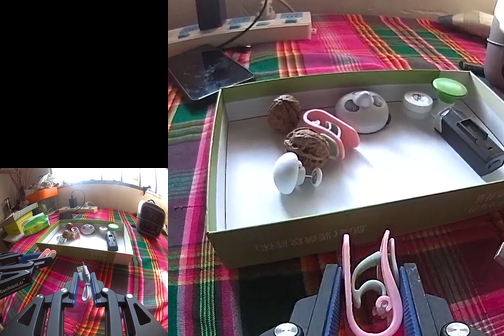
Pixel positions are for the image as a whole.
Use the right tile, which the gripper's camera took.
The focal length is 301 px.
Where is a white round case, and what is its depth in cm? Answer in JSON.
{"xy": [418, 104], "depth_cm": 24.7}
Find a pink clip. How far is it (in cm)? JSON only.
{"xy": [370, 328], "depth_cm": 11.3}
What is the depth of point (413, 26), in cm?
48.3
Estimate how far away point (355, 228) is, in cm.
15.6
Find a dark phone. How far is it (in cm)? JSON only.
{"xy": [207, 73], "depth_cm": 27.8}
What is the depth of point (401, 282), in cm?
10.9
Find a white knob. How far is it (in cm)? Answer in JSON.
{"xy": [290, 173], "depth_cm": 17.6}
